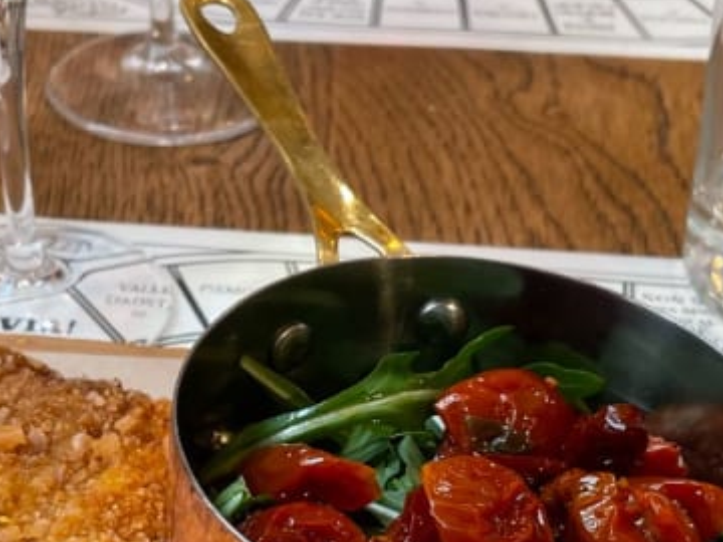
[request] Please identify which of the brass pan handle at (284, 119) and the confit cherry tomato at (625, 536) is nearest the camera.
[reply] confit cherry tomato
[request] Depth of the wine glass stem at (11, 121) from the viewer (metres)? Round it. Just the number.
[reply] 0.64
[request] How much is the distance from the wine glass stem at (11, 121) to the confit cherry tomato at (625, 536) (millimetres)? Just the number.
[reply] 221
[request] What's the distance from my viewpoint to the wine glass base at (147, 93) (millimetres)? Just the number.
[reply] 760
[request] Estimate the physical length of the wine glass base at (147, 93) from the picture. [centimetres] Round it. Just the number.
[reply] 7
